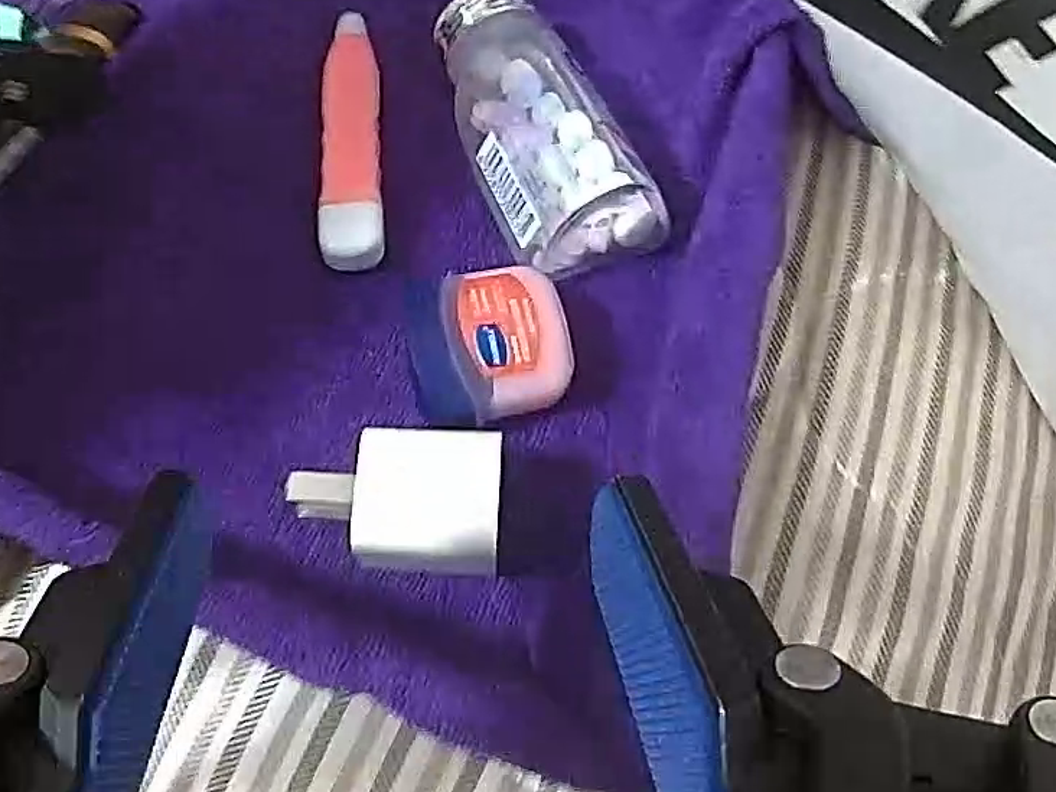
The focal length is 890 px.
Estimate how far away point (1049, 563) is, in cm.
16.7
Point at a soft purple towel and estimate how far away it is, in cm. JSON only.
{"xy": [139, 305], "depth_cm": 22.3}
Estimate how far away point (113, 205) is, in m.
0.24
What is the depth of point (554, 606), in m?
0.17
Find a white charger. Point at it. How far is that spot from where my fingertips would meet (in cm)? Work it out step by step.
Where the fingertips would meet: pixel (410, 512), depth ≈ 12.9 cm
White charger: pixel (420, 499), depth ≈ 16.4 cm
Forward = object depth - fingertip depth = 16.4 - 12.9 = 3.5 cm
Right of the fingertips ≈ 0.2 cm
Down from the fingertips ≈ 0.7 cm
Straight-line distance = √(forward² + right² + down²) = √(3.5² + 0.2² + 0.7²) = 3.6 cm
